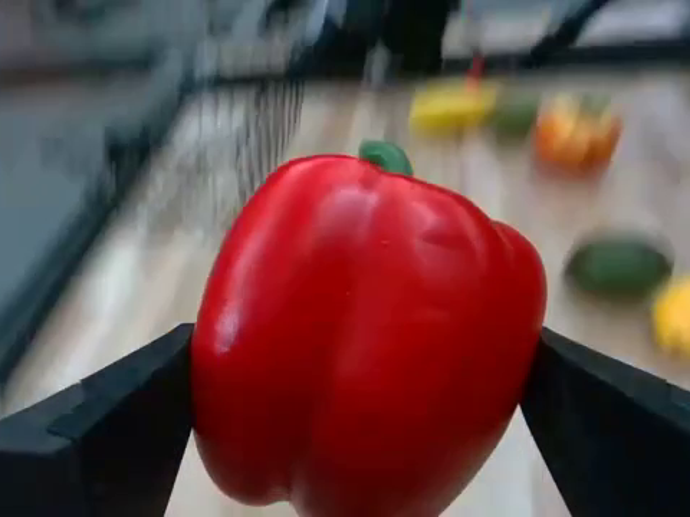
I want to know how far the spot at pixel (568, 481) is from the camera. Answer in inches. Maybe 3.4 inches.
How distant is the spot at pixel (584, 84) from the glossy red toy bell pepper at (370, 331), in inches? Best guess: 26.5 inches.
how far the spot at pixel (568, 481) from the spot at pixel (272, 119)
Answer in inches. Looks like 25.7 inches.
